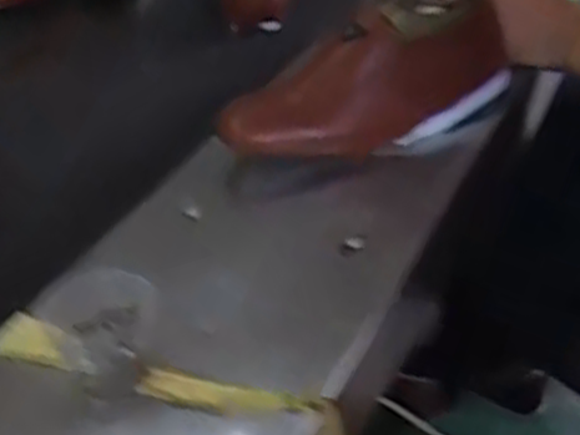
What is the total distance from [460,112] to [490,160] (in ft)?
0.186

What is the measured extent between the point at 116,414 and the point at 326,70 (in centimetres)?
35.6

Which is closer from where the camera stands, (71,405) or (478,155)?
(71,405)

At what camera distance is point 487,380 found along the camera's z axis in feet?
4.503

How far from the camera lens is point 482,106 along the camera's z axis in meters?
0.809

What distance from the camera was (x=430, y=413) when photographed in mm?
1416

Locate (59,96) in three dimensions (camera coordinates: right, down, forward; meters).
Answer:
(-0.264, -0.139, 1.082)

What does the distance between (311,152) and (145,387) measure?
276 millimetres

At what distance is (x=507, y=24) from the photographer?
0.817 meters

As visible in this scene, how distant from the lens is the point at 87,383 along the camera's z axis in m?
0.542

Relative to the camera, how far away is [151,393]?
0.537 m

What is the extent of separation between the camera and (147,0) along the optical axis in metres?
1.224

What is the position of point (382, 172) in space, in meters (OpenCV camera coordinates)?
(0.076, -0.037, 0.756)

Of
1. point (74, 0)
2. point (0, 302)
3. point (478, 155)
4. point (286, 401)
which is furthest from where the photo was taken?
point (74, 0)

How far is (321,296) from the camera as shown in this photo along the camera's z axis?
2.156 ft

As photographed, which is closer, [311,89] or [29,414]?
[29,414]

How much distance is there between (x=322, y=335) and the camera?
654 millimetres

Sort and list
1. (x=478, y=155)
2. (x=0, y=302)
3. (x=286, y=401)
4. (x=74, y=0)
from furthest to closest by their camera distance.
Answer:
(x=74, y=0)
(x=478, y=155)
(x=0, y=302)
(x=286, y=401)

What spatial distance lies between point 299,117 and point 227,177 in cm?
7.6

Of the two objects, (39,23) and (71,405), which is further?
(39,23)

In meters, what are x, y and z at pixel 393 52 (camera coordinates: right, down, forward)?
(0.085, -0.134, 0.755)

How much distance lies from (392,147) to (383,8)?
112mm

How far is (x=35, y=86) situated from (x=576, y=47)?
2.098ft
